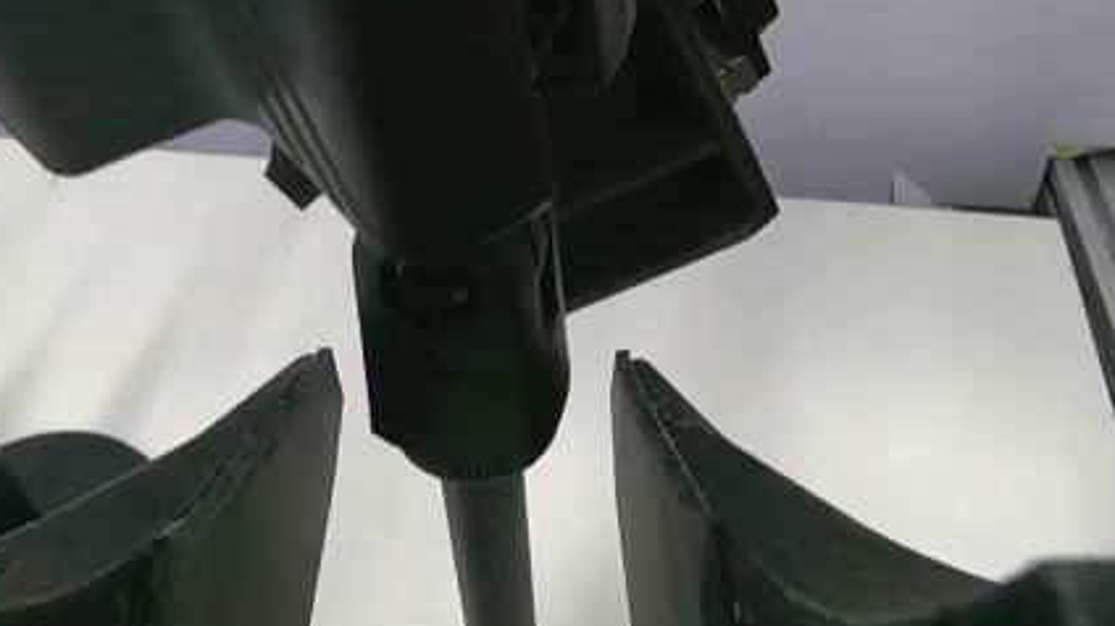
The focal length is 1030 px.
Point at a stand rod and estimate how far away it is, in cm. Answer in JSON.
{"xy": [485, 508], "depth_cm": 13.4}
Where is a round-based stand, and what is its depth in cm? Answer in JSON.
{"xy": [64, 466], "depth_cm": 41.7}
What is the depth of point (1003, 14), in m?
0.52
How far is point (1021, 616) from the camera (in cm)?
3.6
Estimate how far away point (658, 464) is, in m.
0.10
